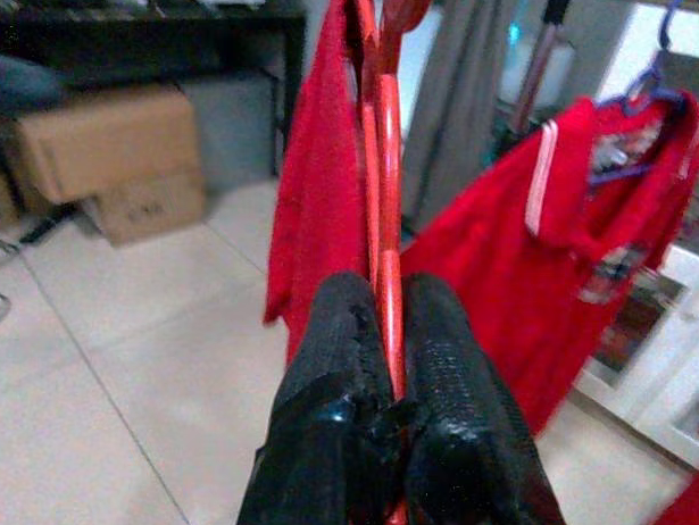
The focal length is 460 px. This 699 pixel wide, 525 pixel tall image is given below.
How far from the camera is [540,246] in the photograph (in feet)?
1.466

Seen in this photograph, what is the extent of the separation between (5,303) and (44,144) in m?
0.432

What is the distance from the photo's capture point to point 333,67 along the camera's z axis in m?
0.142

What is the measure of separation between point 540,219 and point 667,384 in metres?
0.797

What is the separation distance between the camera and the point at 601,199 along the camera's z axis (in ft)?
1.522

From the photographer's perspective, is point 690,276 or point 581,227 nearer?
point 581,227

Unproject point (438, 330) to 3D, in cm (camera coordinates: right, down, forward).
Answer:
(1.4, 1.1, 7.2)

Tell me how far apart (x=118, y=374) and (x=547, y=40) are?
106.4 centimetres

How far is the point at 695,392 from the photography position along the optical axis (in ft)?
3.046

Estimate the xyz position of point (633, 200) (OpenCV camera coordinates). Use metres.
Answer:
(0.288, -0.063, 0.458)

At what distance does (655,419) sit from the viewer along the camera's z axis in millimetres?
1010

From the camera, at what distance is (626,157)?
44.4 centimetres

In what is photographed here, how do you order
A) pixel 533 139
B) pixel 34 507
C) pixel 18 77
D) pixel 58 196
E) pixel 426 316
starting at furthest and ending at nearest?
pixel 58 196 → pixel 34 507 → pixel 533 139 → pixel 18 77 → pixel 426 316

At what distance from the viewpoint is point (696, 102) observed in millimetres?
419

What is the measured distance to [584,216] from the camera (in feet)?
1.479

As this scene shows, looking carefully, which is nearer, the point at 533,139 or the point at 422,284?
the point at 422,284

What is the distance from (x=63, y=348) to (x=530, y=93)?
113.6 cm

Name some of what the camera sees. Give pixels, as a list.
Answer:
- thin red plastic hanger (385,197)
